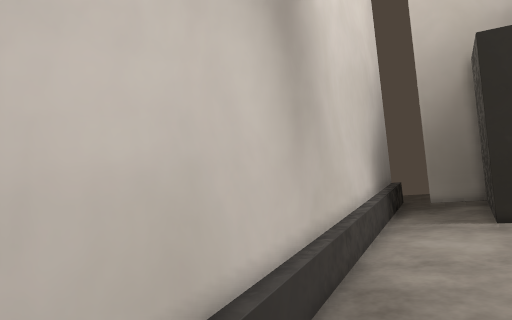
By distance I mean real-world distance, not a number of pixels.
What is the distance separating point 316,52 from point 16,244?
2.637ft

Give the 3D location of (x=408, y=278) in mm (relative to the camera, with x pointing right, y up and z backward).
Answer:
(296, -230, -787)

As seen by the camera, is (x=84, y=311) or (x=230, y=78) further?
(x=230, y=78)

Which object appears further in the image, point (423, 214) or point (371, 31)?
point (371, 31)

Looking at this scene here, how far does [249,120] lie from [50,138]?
1.105ft

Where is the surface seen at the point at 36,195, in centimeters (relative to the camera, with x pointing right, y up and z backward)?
(-15.9, -2.6, -29.4)

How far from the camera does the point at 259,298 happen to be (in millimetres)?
512

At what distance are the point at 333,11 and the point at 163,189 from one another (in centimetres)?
90.4

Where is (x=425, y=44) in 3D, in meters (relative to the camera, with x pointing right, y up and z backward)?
(0.680, 0.463, -1.627)

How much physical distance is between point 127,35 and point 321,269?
50.6 centimetres

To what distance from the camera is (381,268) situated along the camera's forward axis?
2.852ft

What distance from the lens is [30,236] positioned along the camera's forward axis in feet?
0.94

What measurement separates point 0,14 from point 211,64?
0.897 feet

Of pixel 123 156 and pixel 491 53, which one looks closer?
pixel 123 156

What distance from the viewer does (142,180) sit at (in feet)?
1.29

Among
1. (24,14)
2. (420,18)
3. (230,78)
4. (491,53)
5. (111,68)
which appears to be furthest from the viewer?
(420,18)

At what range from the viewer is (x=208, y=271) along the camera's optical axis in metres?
0.48

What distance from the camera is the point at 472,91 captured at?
156.3 cm

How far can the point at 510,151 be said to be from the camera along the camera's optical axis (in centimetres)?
113.5

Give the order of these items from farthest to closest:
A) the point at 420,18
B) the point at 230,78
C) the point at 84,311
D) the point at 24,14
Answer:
the point at 420,18 → the point at 230,78 → the point at 84,311 → the point at 24,14

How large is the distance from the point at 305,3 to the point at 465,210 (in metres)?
0.95

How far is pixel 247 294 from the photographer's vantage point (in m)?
0.53

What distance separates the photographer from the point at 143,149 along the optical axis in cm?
39.8
